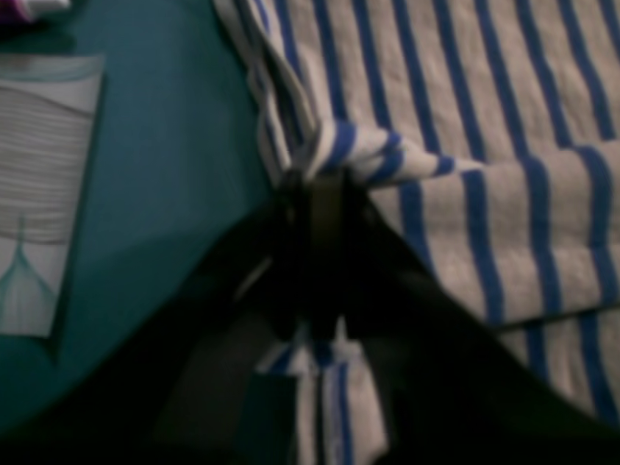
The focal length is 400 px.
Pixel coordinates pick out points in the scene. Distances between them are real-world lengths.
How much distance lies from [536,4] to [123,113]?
0.187 meters

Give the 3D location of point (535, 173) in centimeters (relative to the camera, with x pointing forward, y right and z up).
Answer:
(14.0, 8.1, 2.1)

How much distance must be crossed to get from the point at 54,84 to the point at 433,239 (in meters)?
0.176

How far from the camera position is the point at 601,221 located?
0.141m

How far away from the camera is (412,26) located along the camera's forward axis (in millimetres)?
172

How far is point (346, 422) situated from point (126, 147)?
14.0 cm

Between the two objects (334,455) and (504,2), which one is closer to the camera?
(334,455)

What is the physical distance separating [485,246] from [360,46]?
0.097m

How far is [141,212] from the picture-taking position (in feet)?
0.543

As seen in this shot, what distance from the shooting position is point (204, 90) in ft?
0.576

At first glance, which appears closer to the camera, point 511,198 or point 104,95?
point 511,198

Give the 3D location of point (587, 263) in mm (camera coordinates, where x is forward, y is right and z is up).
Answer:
(142, 101, -11)

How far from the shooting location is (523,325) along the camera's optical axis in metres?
0.143

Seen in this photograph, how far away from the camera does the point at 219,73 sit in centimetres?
17.7

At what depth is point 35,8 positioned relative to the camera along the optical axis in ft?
0.576

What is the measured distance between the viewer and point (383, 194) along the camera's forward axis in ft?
0.467

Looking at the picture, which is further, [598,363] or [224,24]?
[224,24]

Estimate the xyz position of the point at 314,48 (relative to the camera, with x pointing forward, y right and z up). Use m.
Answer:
(0.168, 0.002, 0.078)

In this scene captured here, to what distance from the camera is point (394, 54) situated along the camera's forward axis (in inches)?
6.65

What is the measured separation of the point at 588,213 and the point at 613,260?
20mm
